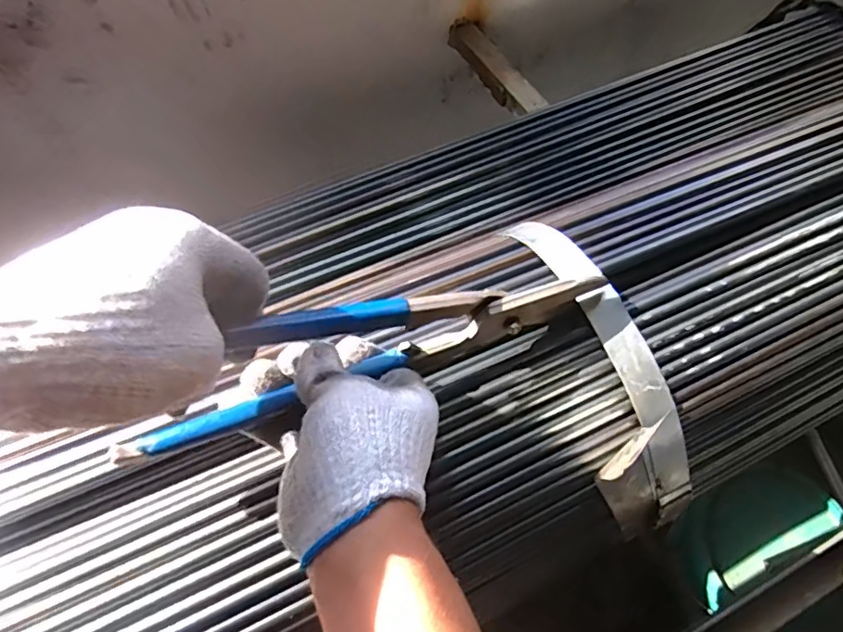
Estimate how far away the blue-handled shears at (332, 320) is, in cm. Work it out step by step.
Edge pixels: (109, 451), (607, 282)
Physical size across the line of sight ≈ 34.8 cm
Apparent size = √((607 - 109)² + (451 - 282)²) = 526 px
Focal length ≈ 570 px
Depth = focal length × physical size / apparent size = 570 × 34.8 / 526 = 37.7 cm
